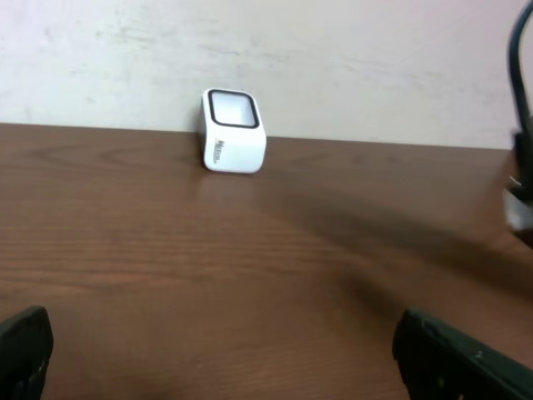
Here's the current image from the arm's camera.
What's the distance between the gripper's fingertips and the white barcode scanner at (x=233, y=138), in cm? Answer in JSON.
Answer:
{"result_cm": 42.0}
